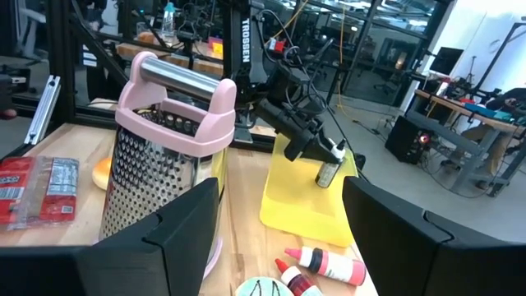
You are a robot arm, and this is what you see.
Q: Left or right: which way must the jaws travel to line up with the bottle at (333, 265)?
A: right
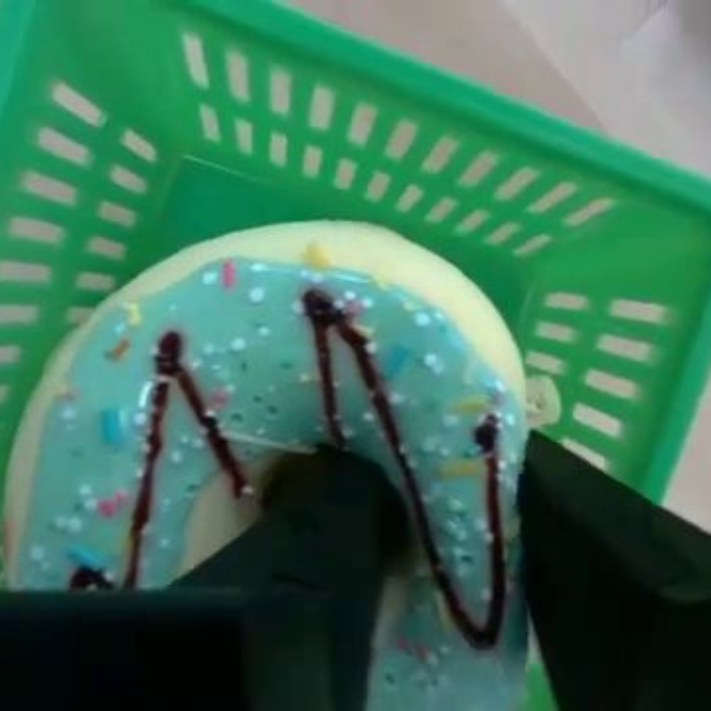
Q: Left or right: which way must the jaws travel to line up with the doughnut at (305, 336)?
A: left
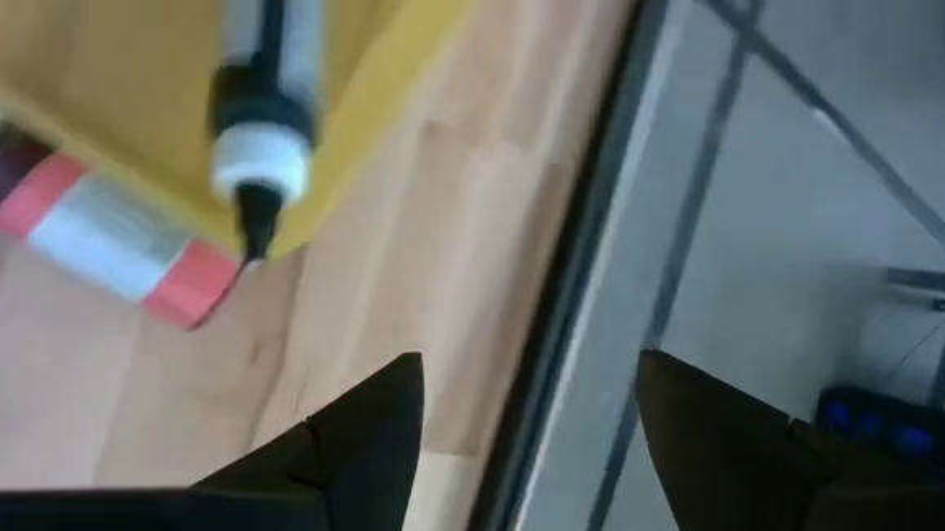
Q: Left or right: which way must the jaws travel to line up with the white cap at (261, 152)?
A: left
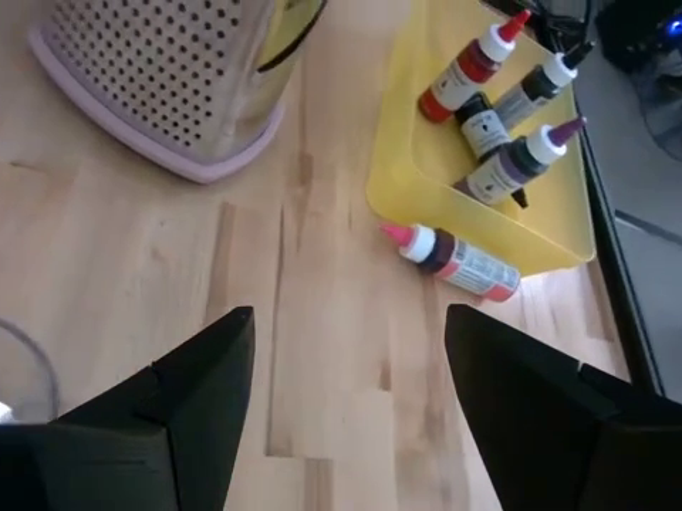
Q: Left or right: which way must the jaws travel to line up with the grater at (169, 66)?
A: left
